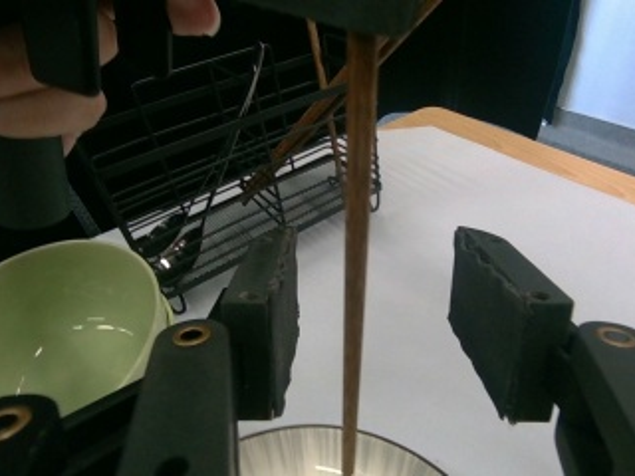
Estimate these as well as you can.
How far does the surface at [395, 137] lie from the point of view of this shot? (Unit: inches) approximately 20.0 inches
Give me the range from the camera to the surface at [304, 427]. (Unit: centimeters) approximately 20.5 centimeters
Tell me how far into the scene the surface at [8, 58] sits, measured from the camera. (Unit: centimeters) approximately 11.8 centimeters
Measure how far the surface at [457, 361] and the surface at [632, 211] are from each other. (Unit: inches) approximately 8.9 inches
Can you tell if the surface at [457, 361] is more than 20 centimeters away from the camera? yes
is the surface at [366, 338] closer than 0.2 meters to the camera no
